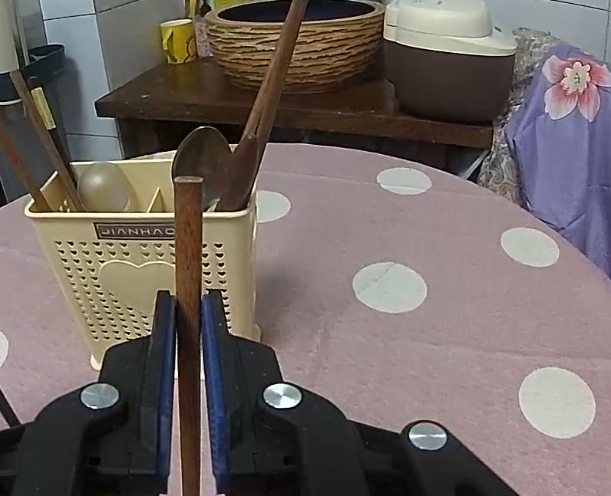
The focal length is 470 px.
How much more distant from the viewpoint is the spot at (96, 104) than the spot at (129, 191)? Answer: 57.2 centimetres
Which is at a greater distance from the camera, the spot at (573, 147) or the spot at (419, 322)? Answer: the spot at (573, 147)
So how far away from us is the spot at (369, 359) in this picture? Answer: 36.6 centimetres
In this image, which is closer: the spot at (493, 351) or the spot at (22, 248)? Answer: the spot at (493, 351)
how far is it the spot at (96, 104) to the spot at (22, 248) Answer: 53.3 centimetres
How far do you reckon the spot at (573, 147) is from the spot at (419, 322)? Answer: 48.1 centimetres
